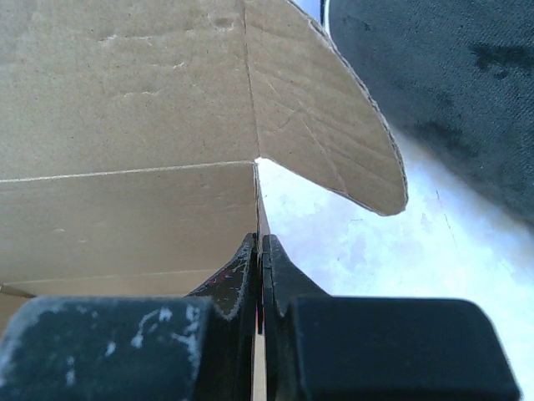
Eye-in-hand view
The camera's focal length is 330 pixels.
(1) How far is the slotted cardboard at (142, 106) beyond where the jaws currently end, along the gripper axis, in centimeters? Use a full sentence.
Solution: The forward offset of the slotted cardboard at (142, 106) from the gripper's fingertips along the gripper's pointing direction is 1.9cm.
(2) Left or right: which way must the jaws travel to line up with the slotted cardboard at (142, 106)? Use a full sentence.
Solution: To center on the slotted cardboard at (142, 106), the arm must translate left.
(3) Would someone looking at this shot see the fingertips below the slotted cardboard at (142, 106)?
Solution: Yes.
